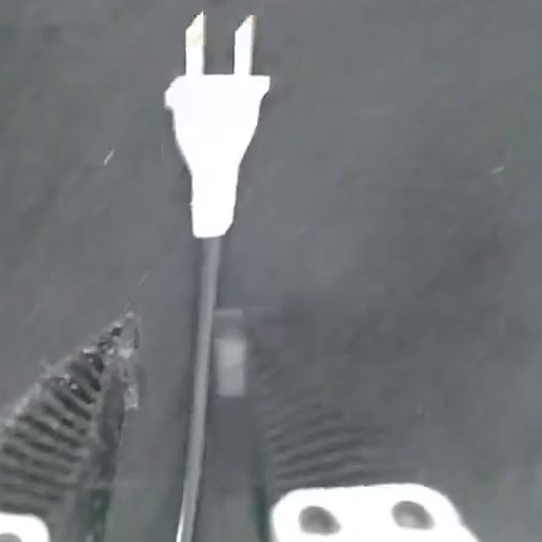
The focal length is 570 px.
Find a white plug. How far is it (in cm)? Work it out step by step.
Position in the image: (216, 108)
Opposite edges: (172, 112), (253, 134)
Apparent size = sqrt((253 - 172)^2 + (134 - 112)^2) = 84 px
Actual size ≈ 2.2 cm
Distance = focal length * actual size / apparent size = 570 * 2.2 / 84 = 14.9 cm
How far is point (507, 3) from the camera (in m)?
0.17
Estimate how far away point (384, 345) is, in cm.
18.1
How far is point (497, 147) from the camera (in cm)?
17.4
